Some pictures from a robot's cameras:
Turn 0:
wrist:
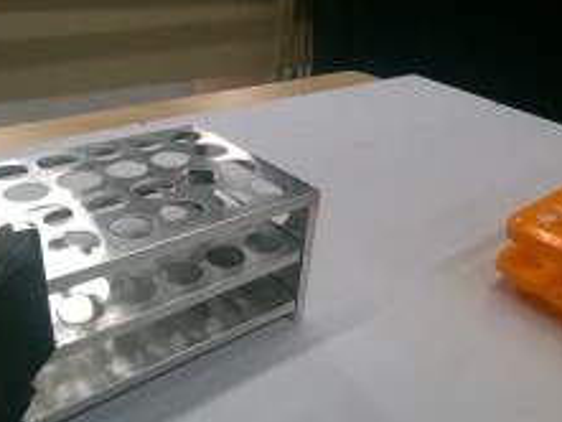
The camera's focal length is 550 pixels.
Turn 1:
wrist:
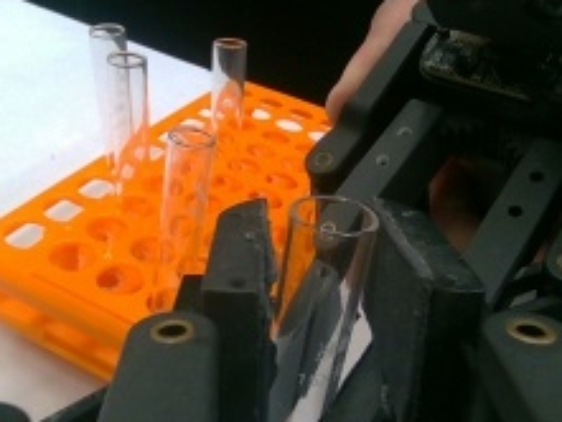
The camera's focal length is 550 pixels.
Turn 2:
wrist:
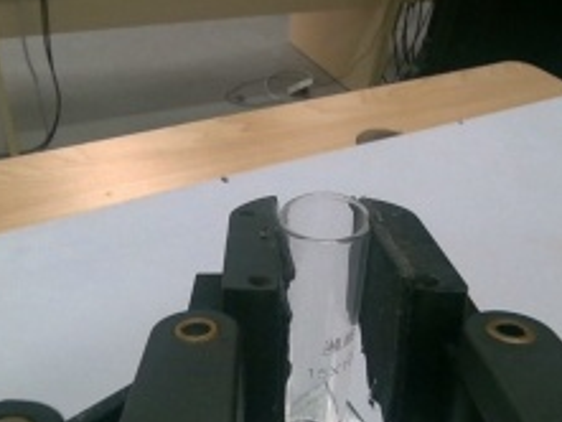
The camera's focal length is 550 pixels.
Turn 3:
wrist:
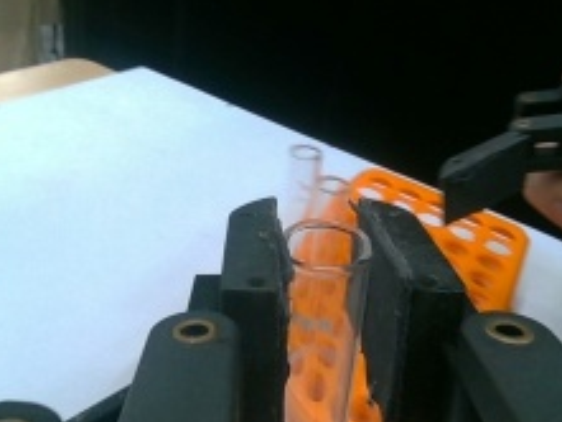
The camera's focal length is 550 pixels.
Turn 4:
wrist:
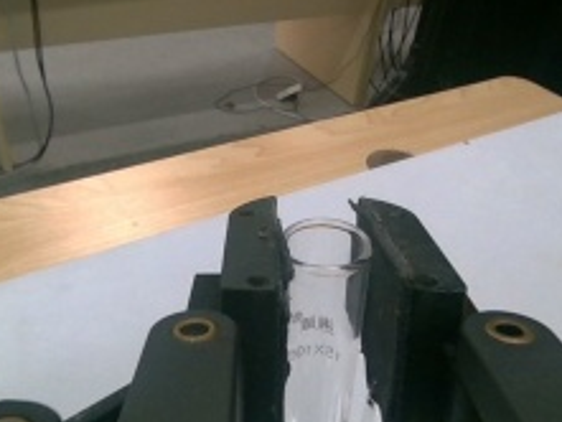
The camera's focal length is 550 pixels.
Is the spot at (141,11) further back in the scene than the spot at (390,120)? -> yes
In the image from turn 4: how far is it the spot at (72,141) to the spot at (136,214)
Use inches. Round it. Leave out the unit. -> 56
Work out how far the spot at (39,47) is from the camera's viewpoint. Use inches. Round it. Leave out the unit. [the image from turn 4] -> 54
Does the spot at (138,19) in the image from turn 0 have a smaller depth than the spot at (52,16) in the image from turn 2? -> no
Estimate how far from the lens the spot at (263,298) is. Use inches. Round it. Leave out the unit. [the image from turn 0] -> 11
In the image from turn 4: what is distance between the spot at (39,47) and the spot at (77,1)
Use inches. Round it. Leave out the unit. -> 6
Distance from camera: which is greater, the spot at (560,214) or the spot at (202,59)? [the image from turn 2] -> spot at (202,59)
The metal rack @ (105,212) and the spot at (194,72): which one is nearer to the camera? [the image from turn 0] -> metal rack @ (105,212)
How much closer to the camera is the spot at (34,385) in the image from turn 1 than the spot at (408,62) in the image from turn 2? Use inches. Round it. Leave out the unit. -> 63
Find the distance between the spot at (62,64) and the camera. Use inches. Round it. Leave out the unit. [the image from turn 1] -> 19
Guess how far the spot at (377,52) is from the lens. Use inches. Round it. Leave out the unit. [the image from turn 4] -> 73
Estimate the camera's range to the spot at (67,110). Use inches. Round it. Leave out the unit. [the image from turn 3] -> 20
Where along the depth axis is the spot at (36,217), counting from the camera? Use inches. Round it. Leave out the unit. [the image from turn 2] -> 13
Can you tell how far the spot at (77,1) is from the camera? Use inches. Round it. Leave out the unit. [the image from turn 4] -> 54
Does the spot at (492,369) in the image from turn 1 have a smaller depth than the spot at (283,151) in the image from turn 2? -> yes
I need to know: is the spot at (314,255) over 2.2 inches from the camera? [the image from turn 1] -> yes
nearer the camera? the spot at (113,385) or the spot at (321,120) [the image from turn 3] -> spot at (113,385)
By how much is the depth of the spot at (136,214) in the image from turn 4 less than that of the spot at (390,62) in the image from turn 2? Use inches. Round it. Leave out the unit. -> 59
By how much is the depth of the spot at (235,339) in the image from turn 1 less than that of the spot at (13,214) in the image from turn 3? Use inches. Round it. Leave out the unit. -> 11
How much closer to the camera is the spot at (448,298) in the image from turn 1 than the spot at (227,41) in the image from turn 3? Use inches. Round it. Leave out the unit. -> 51
